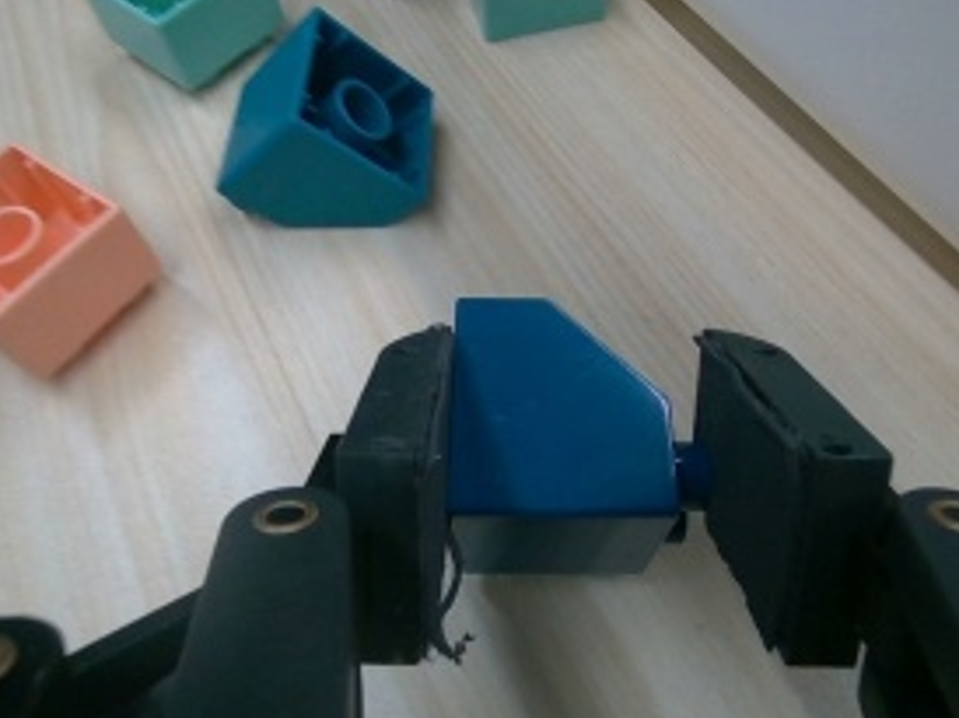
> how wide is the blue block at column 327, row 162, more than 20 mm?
Yes
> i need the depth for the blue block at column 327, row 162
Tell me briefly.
The camera is separated from the blue block at column 327, row 162 by 146 mm.
